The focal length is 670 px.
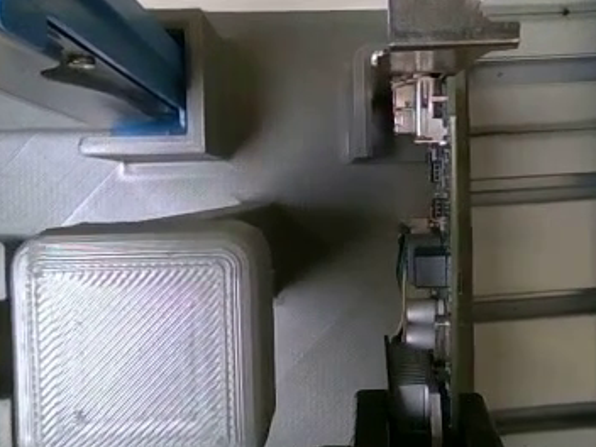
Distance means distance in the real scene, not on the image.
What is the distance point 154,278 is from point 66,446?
0.022 metres

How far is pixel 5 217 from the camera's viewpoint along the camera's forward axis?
0.221 metres

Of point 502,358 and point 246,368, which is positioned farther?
point 502,358

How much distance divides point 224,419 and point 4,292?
155mm

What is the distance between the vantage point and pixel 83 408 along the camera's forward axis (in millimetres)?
79

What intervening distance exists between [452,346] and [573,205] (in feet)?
0.343

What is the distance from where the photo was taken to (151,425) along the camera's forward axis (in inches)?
3.09

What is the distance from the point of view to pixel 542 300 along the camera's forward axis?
8.64 inches

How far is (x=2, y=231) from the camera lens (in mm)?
221

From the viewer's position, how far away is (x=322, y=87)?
0.715 feet

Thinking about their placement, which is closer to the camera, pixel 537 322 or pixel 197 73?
pixel 197 73

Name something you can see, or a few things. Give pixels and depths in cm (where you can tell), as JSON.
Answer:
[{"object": "gray holder", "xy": [212, 99], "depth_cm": 19.1}, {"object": "bracket", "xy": [447, 7]}, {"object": "gpu", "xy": [456, 217], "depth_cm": 13.9}]

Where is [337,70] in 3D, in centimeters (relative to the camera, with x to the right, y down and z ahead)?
(1.3, -5.0, 21.8)

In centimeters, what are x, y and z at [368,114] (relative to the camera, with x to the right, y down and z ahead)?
(1.9, -3.0, 18.0)

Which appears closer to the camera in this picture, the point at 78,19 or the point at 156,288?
the point at 156,288

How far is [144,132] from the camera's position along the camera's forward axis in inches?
7.36

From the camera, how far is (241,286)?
0.078 metres

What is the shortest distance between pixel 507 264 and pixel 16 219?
160 millimetres
